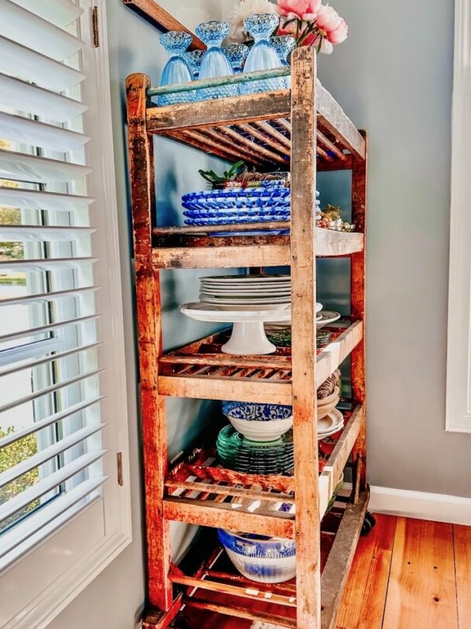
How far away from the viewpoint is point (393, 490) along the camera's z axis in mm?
1904

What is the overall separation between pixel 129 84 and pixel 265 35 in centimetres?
30

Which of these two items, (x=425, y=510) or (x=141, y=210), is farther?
(x=425, y=510)

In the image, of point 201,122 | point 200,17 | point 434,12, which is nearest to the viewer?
point 201,122

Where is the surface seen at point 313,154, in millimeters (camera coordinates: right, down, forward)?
(144, -295, 989)

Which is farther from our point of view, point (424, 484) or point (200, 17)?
point (424, 484)

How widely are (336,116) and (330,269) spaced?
2.45 feet

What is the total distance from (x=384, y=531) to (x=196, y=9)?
170 centimetres

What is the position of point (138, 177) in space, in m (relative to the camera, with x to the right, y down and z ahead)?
(-0.21, -0.29, 1.11)

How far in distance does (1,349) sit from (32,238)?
0.20 meters

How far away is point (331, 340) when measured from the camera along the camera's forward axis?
4.63ft

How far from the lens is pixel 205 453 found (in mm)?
1447

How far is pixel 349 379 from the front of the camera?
6.33 feet

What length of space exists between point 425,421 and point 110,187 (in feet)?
4.42

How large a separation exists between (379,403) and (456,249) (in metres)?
0.58

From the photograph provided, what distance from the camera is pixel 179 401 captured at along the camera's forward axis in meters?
1.42

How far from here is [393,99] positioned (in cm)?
177

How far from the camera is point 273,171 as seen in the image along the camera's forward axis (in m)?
1.82

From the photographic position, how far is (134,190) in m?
1.12

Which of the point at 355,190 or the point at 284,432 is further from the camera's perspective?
the point at 355,190

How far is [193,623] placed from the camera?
4.48 ft

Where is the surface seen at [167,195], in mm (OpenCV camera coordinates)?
(-172, -299, 1340)

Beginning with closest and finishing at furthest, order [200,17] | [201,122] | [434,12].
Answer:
1. [201,122]
2. [200,17]
3. [434,12]
